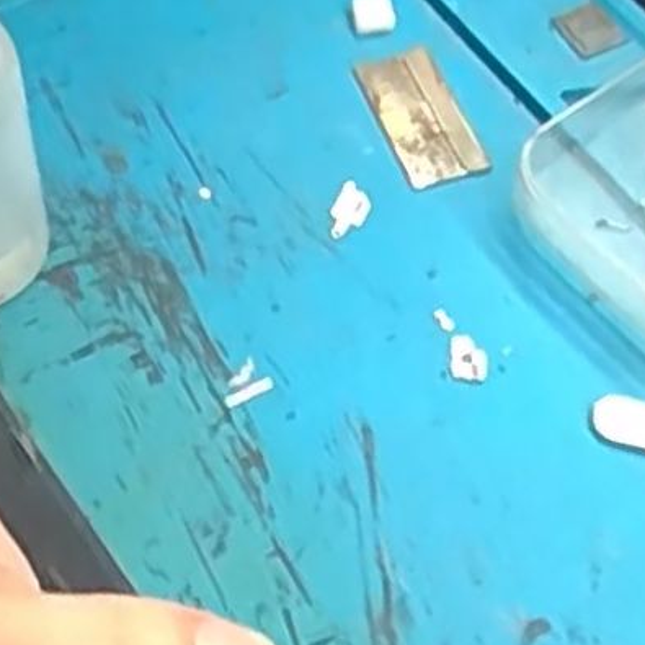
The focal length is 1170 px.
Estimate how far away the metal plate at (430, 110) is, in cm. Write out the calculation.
Endpoints: (390, 56), (455, 180)
Actual span ≈ 3.3 cm
Span in pixels = sqrt((455 - 390)^2 + (180 - 56)^2) = 140 px
Depth = focal length * actual span / span in pixels = 1170 * 3.3 / 140 = 27.6 cm
